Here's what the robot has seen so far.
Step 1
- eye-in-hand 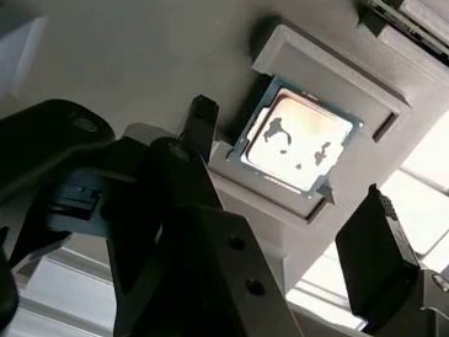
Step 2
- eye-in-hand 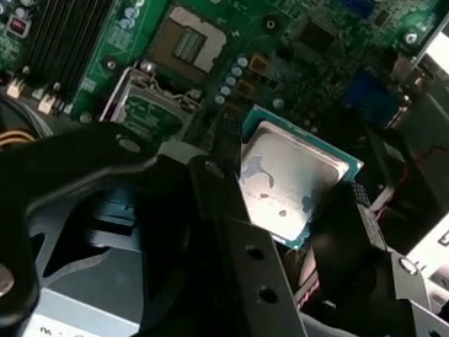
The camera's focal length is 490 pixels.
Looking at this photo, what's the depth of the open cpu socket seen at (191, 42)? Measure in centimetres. Approximately 31.5 cm.
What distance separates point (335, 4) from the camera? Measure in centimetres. Approximately 29.9 cm.
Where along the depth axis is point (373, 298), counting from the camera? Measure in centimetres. Approximately 11.0 cm.
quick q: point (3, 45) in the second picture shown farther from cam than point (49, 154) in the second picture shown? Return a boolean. True
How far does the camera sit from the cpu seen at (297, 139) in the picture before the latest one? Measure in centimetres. Approximately 17.7 cm.
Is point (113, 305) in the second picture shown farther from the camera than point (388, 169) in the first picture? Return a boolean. True
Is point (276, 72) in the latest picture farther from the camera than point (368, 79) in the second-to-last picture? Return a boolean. True
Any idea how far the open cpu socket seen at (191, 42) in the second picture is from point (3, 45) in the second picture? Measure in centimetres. Approximately 12.0 cm.
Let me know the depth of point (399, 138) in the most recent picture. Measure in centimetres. Approximately 26.9 cm.
